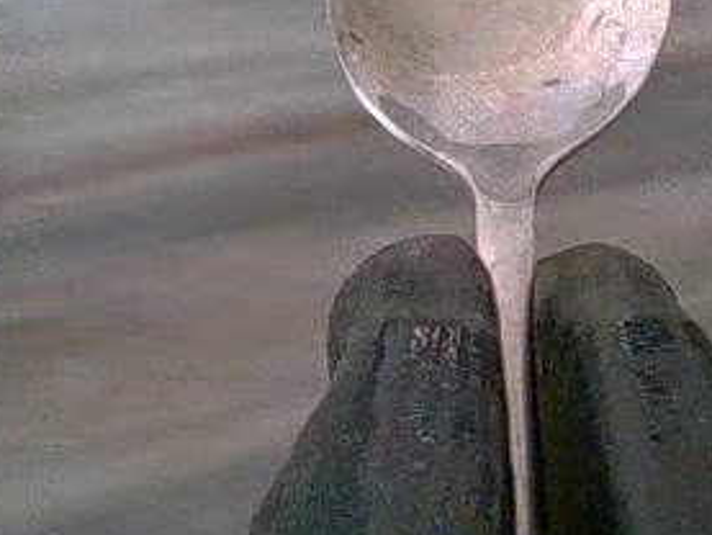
As for the spot at pixel (106,93) and the spot at pixel (407,451), the farther away is the spot at pixel (106,93).
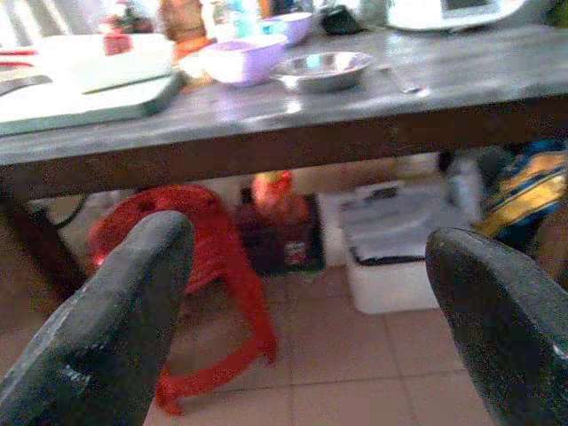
As for the spot at pixel (323,371) and the spot at pixel (286,196), the farther away is the spot at pixel (286,196).
